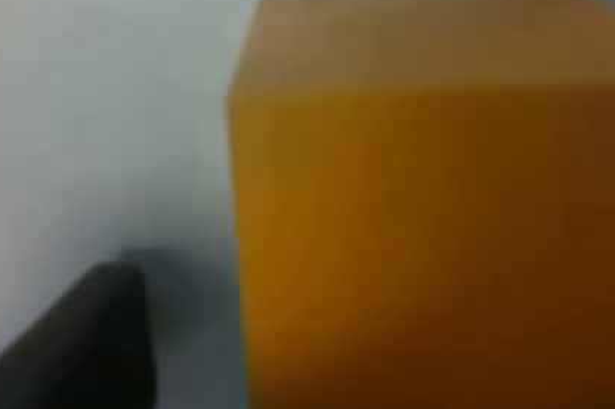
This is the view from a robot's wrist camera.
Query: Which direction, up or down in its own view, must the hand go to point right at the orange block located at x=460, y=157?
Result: Up.
